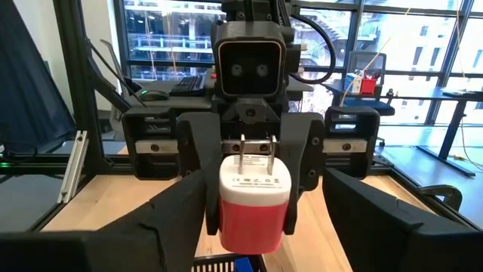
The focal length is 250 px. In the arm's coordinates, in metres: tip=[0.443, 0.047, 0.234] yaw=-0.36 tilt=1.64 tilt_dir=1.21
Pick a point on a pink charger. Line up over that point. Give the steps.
Pink charger: at (253, 190)
Going straight down, the gripper lands at: (270, 177)
Gap right in the image ≈ -0.008 m
Gap up in the image ≈ -0.018 m
Image right, in the arm's axes = (cos(yaw), sin(yaw)) = (cos(-0.36), sin(-0.36)) = (0.936, -0.352)
Image up, in the arm's axes = (-sin(yaw), cos(yaw)) = (0.352, 0.936)
Move = gap right · image right + gap up · image up = -0.008 · (0.936, -0.352) + (-0.018) · (0.352, 0.936) = (-0.014, -0.014) m
Target = tip + move = (0.443, 0.047) + (-0.014, -0.014) = (0.429, 0.033) m
Length of the move = √((-0.014)² + (-0.014)²) = 0.01980 m
Lined up before moving (within 0.02 m)? 0.01980 < 0.02, so yes
